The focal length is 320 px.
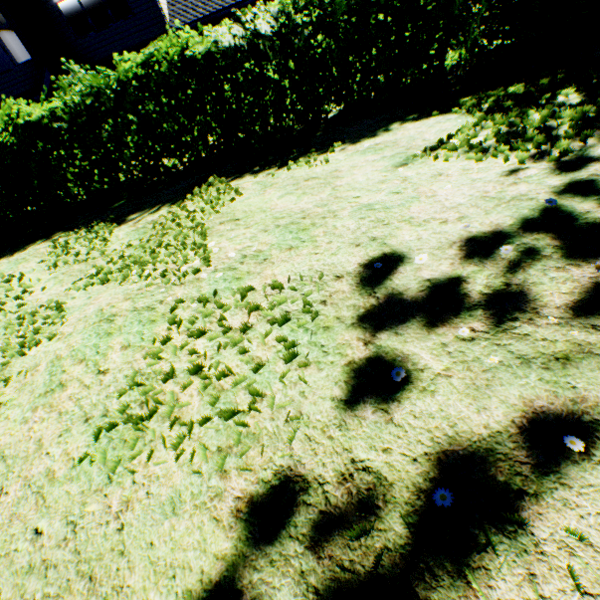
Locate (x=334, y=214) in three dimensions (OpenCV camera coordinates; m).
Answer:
(0.38, -0.93, 3.45)

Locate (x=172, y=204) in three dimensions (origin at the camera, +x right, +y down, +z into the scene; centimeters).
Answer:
(-236, -177, 591)

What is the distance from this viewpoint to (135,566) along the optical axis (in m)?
1.56

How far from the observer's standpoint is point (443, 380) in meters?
1.67

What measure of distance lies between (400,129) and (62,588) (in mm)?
6127

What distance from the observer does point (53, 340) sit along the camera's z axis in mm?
3481

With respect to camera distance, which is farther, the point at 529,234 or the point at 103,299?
the point at 103,299

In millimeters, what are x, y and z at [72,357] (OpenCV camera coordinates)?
(-2151, 545, 3046)

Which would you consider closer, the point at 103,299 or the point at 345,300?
the point at 345,300

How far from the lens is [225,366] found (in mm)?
2292

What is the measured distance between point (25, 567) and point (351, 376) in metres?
2.02

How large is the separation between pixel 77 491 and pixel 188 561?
98cm

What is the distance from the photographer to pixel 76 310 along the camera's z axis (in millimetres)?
3920

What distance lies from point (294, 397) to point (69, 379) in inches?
85.4

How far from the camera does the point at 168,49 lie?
6138 mm

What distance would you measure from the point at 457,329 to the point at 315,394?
0.92 meters

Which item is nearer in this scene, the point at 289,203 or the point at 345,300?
the point at 345,300

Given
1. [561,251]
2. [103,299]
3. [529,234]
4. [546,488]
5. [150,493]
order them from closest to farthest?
[546,488] → [150,493] → [561,251] → [529,234] → [103,299]

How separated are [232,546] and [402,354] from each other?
50.6 inches

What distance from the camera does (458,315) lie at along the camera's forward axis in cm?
195

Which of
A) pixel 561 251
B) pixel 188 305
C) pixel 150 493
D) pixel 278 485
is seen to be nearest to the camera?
pixel 278 485

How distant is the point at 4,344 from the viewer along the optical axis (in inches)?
141

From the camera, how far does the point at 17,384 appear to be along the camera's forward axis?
3085 millimetres
